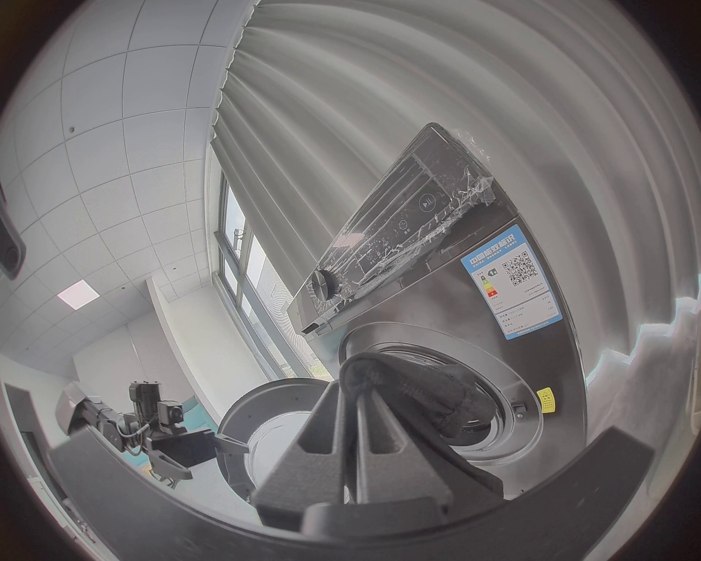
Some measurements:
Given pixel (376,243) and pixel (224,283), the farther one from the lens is pixel (224,283).
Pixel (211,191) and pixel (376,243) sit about 2.79 meters from each other.
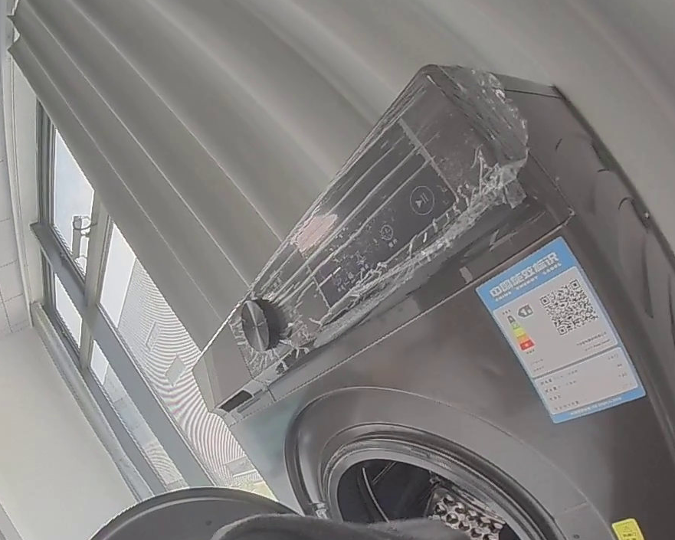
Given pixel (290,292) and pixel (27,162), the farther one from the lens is pixel (27,162).
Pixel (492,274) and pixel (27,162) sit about 3.00 meters from each other.
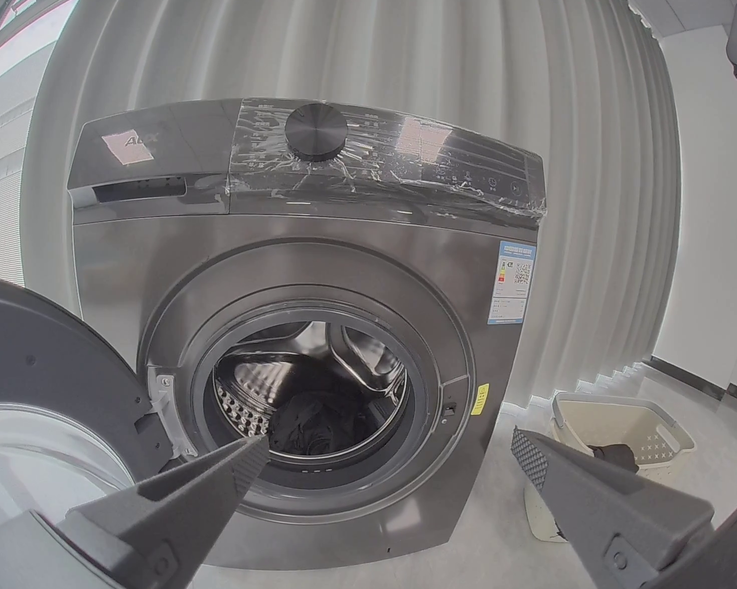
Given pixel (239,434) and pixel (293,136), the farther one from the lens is pixel (239,434).
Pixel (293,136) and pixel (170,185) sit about 0.13 meters from each other.
